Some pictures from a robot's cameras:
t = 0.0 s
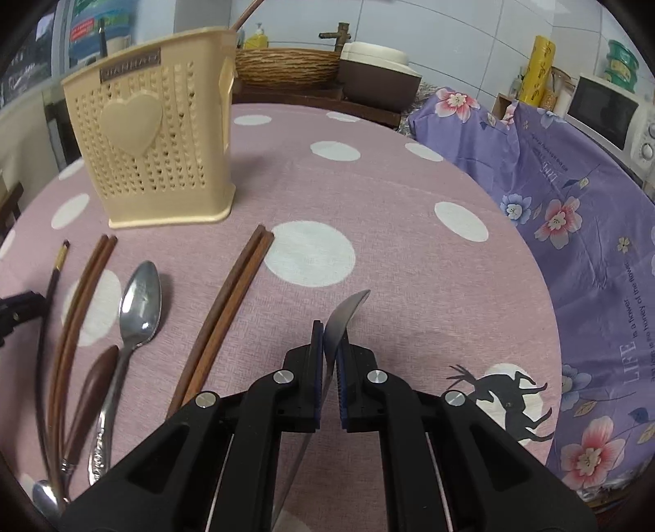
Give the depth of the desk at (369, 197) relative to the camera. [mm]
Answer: 254 mm
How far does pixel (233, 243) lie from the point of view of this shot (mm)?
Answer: 186 mm
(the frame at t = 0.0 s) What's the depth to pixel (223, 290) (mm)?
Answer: 151 mm
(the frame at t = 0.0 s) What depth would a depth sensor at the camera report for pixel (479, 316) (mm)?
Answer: 170 mm
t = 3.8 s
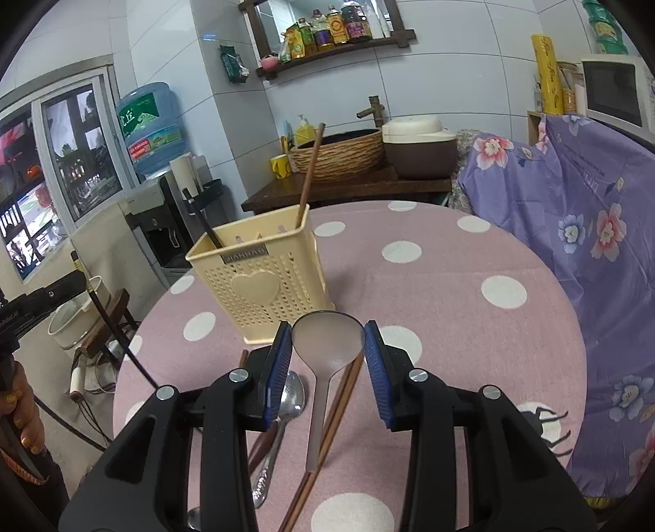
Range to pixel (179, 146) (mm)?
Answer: 845 mm
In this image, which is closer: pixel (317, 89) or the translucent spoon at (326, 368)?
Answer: the translucent spoon at (326, 368)
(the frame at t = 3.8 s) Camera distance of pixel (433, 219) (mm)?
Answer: 494 mm
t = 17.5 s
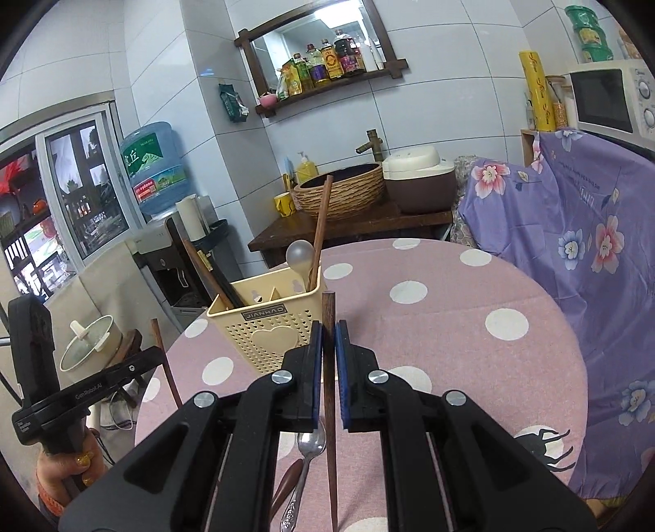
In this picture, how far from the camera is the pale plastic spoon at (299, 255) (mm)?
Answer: 298 mm
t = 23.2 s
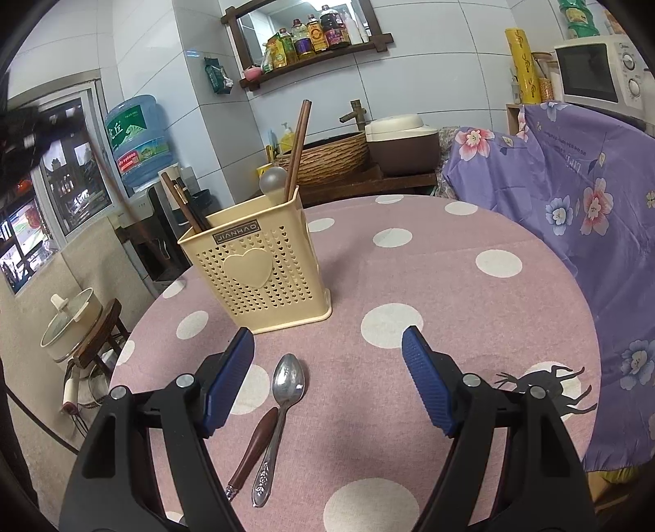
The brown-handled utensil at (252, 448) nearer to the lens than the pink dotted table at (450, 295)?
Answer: yes
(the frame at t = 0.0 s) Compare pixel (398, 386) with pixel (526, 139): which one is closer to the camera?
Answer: pixel (398, 386)
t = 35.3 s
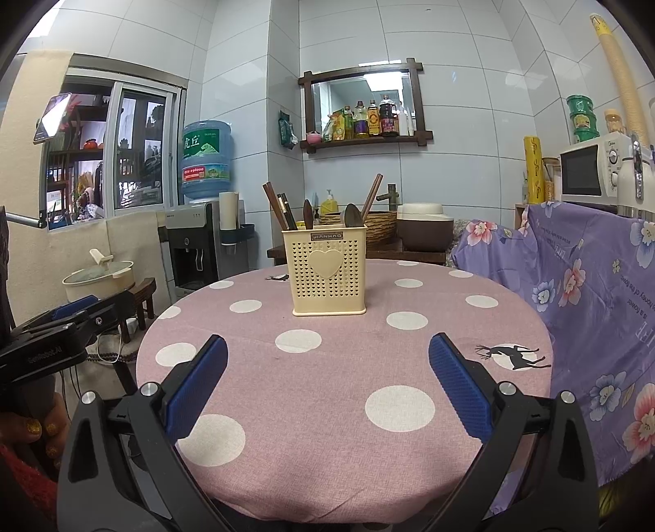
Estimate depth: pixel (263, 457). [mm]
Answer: 163 mm
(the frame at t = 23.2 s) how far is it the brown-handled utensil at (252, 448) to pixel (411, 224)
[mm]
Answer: 433 mm
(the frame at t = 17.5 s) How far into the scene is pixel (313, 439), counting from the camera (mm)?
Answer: 236 mm
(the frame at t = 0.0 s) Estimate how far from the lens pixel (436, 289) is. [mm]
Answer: 182 mm
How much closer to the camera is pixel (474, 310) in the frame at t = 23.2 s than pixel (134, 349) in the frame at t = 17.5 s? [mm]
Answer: 281 mm
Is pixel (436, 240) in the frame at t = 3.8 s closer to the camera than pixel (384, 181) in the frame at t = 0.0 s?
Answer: no
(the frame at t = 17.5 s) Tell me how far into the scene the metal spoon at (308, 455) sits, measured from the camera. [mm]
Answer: 227 mm
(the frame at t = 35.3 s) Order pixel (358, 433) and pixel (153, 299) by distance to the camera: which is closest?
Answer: pixel (358, 433)
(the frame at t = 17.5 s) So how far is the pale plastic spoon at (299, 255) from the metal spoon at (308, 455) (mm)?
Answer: 241 mm
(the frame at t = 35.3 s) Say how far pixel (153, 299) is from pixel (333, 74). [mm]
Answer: 1638 mm
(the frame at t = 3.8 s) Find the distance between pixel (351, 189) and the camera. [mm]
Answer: 796 mm
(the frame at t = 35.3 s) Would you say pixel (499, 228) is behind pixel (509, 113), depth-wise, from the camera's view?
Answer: no
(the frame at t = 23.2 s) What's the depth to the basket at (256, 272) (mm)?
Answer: 269 mm
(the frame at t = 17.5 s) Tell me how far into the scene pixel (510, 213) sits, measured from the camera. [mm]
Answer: 593 mm
